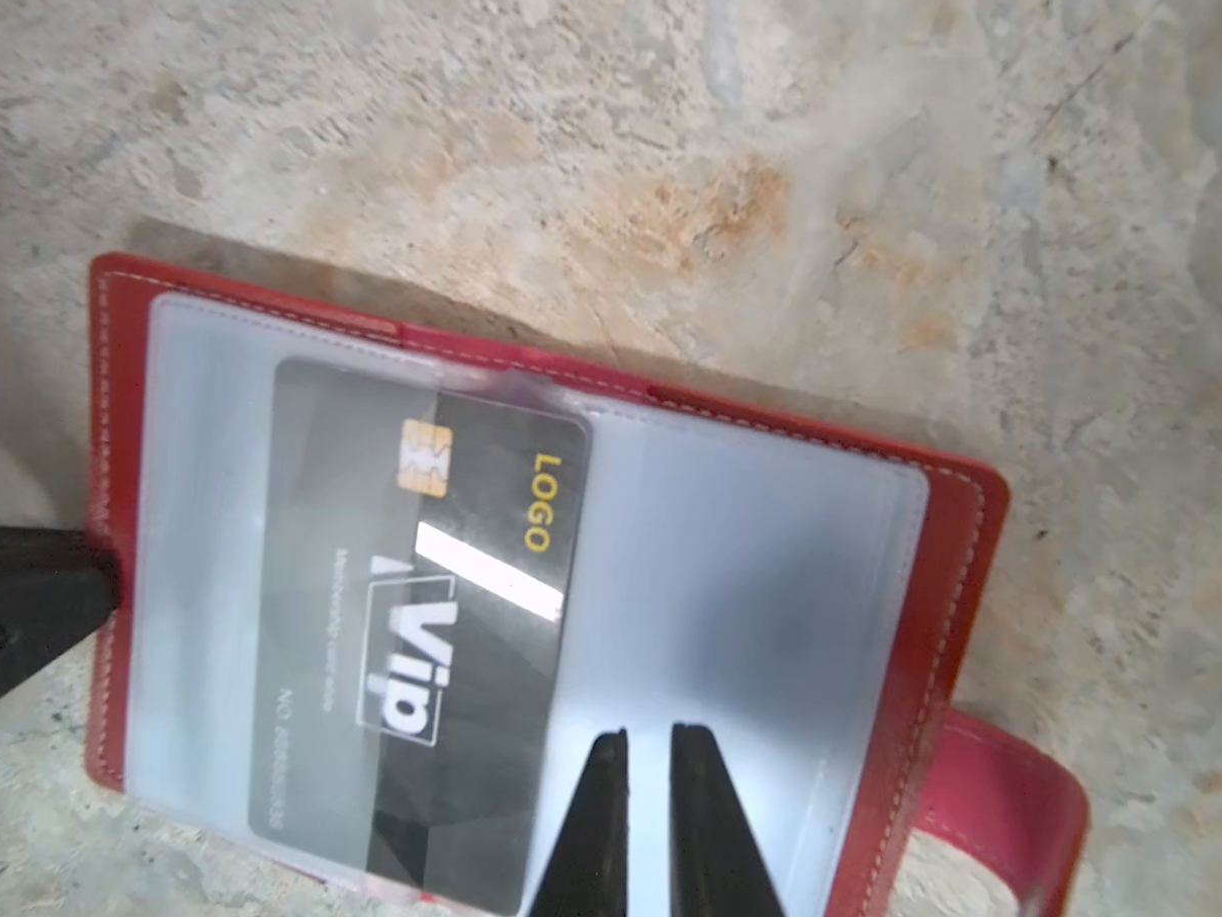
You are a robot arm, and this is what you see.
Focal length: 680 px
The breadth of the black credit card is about 2.2 inches.
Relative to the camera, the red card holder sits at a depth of 4.6 inches.
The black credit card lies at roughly 4.6 inches from the camera.
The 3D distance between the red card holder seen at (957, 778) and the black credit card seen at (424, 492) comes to 4.0 inches.
